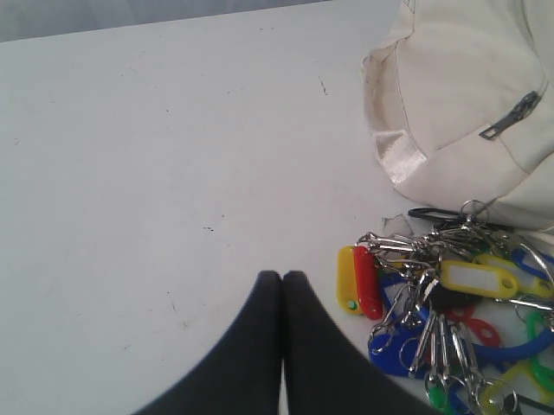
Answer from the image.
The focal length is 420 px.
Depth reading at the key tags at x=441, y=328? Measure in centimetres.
Relative to the camera, the key tags at x=441, y=328 sits at a depth of 23.4 cm.
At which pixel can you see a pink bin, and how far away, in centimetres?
I can't spot any pink bin.
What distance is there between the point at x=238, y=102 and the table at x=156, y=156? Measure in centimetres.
distance from the point at x=238, y=102 to the table at x=156, y=156 is roughly 11.5 cm
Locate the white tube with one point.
I'd need a view that shows the white tube, and this one doesn't.
